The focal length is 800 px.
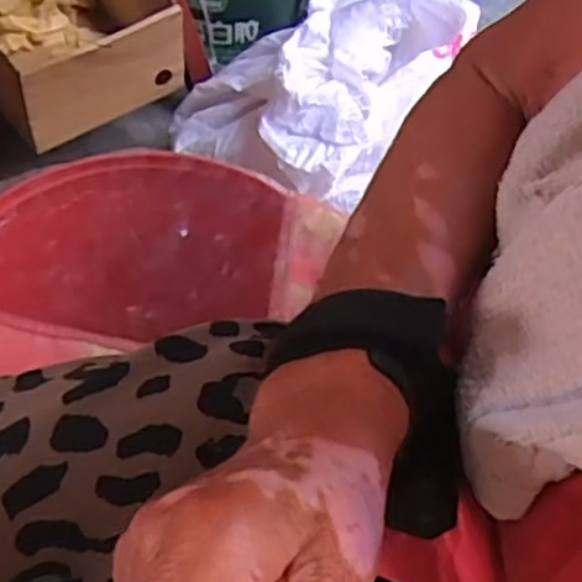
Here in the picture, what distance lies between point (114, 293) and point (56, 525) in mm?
255

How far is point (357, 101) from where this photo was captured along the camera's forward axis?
31.56 inches

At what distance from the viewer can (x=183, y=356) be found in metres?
0.38

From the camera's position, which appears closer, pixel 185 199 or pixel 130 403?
pixel 130 403

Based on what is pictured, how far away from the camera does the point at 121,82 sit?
0.91 m

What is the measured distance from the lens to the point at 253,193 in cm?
61.4

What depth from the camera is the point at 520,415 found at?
27.7cm

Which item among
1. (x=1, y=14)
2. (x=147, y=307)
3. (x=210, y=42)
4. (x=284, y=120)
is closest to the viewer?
(x=147, y=307)

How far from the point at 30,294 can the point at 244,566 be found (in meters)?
0.40

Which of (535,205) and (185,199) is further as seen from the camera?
(185,199)

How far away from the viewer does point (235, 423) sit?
35.5 cm

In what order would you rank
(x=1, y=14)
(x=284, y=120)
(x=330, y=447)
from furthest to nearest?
(x=1, y=14) > (x=284, y=120) > (x=330, y=447)

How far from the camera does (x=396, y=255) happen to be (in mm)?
319

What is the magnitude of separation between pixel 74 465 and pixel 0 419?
38 mm

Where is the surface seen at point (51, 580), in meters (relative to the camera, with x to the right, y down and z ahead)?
(-0.098, 0.117, 0.335)

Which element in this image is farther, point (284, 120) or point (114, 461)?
point (284, 120)

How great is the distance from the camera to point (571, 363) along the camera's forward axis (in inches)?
10.81

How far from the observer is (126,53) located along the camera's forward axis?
0.88 metres

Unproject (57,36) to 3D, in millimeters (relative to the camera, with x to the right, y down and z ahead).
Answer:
(-299, -326, 1017)

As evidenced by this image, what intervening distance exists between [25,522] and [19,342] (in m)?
0.23

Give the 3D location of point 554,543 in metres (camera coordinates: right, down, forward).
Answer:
(0.091, 0.087, 0.281)

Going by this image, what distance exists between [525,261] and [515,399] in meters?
0.06

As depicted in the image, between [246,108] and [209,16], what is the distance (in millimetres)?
228
